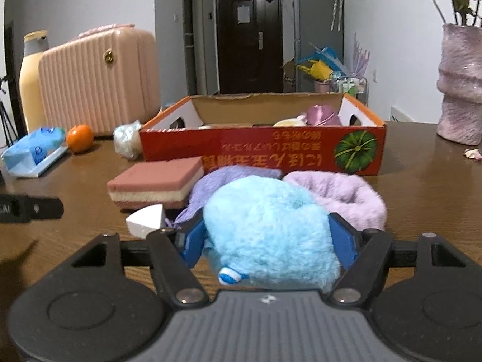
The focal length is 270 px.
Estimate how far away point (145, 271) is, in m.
0.19
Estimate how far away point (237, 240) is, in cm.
11.5
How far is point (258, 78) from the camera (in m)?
4.74
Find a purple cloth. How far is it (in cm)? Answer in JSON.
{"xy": [343, 194], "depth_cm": 21.9}
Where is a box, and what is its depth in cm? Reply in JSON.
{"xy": [351, 148], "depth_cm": 32.8}
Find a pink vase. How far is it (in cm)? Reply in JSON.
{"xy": [467, 79], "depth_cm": 38.9}
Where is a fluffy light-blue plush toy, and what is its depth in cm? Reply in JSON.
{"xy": [268, 230], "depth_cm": 11.7}
